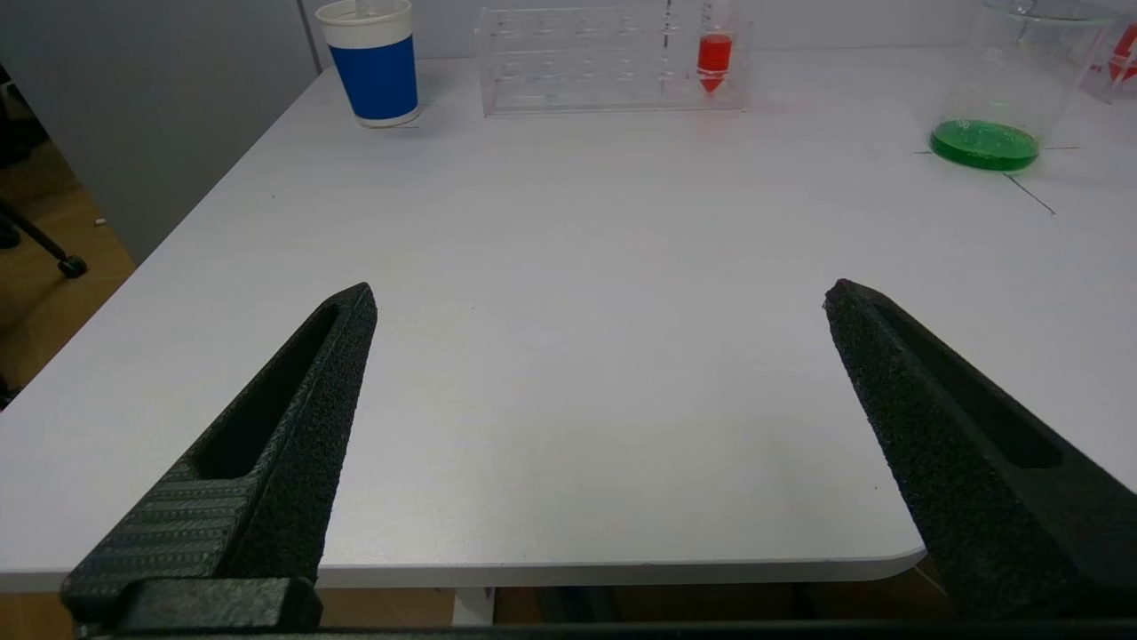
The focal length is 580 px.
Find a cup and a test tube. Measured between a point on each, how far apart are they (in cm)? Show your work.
Cup: pixel (369, 36), depth ~ 47.5 cm
Test tube: pixel (716, 38), depth ~ 49.6 cm
Offset across the image ~ 29.5 cm
Depth offset = 49.6 - 47.5 = 2.1 cm
Straight-line distance = sqrt(offset across the image**2 + depth offset**2) = sqrt(29.5**2 + 2.1**2) = 29.6 cm
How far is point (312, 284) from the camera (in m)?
0.352
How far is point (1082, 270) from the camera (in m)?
0.336
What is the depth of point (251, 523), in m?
0.071
